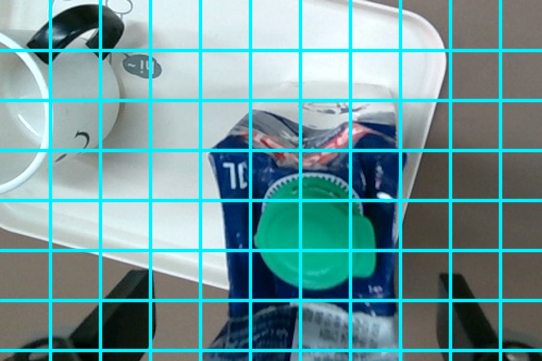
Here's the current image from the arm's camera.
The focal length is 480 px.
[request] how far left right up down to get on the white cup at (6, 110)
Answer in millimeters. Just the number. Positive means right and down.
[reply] (-210, -41)
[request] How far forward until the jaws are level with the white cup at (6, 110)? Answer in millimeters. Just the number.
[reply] 169
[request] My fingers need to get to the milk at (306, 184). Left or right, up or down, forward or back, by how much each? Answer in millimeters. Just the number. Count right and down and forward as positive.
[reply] (3, -41, -19)
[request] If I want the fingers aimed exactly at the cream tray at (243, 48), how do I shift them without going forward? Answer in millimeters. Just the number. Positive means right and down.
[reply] (-48, -82)
